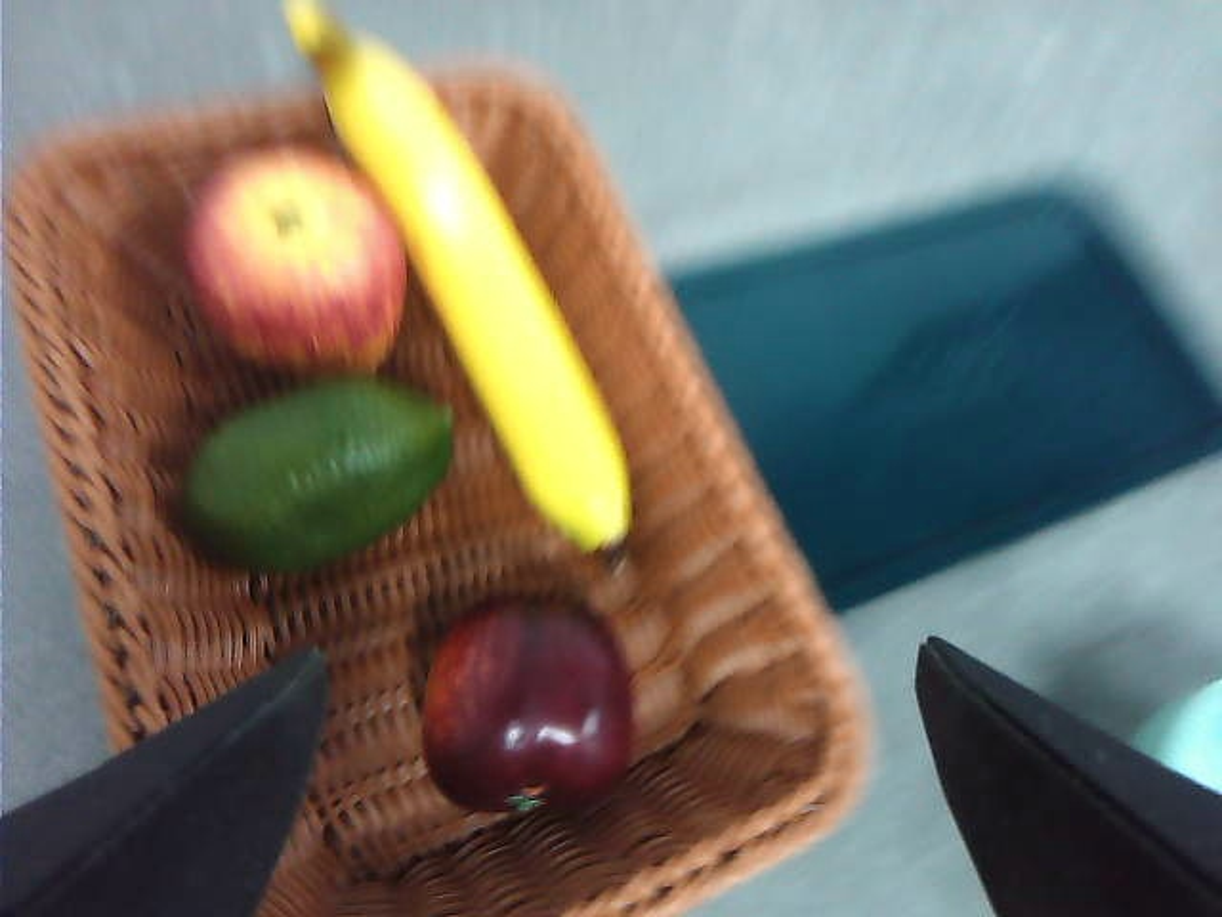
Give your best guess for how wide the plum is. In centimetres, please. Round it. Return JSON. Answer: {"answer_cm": 6}
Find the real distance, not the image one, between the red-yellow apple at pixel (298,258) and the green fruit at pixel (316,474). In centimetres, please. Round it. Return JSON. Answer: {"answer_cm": 7}
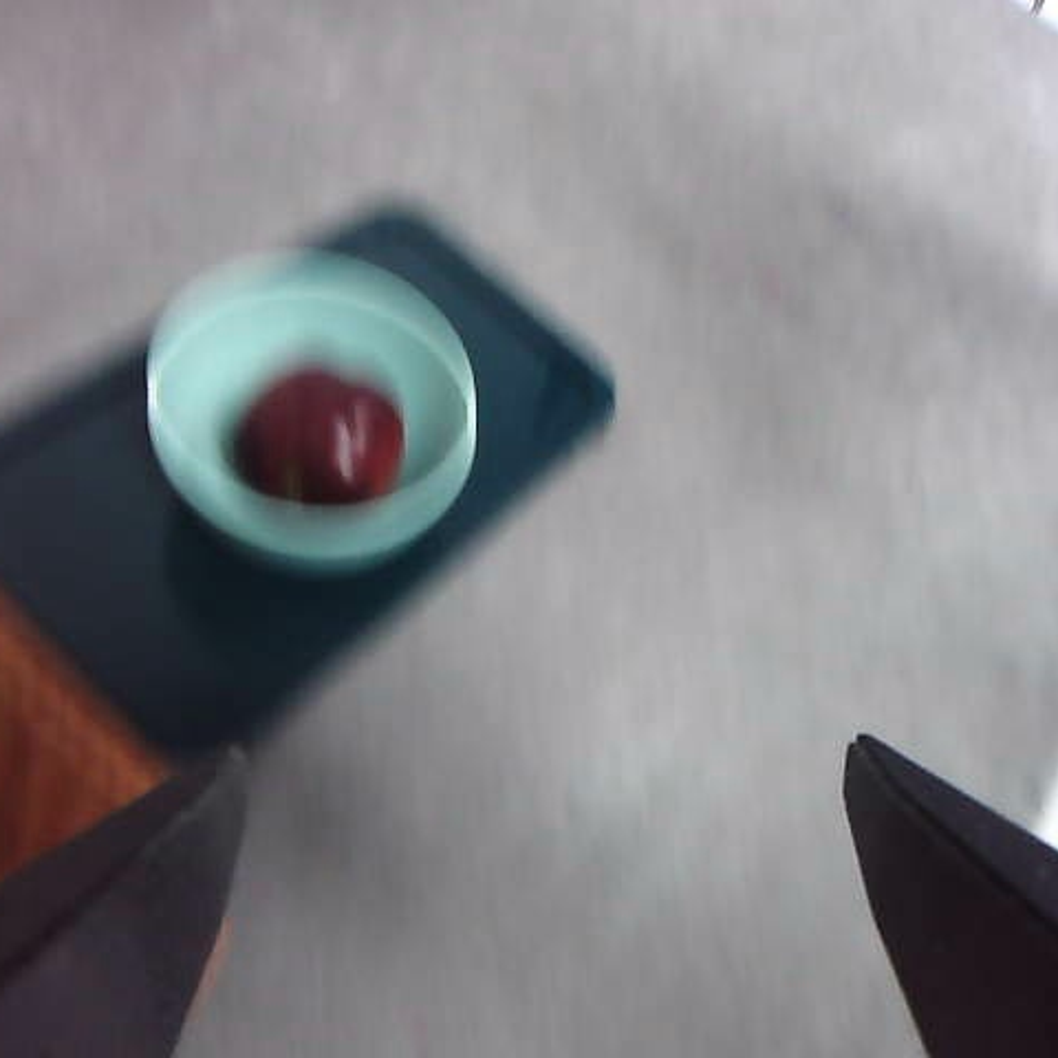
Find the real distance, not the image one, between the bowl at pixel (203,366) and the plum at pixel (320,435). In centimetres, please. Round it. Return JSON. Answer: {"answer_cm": 6}
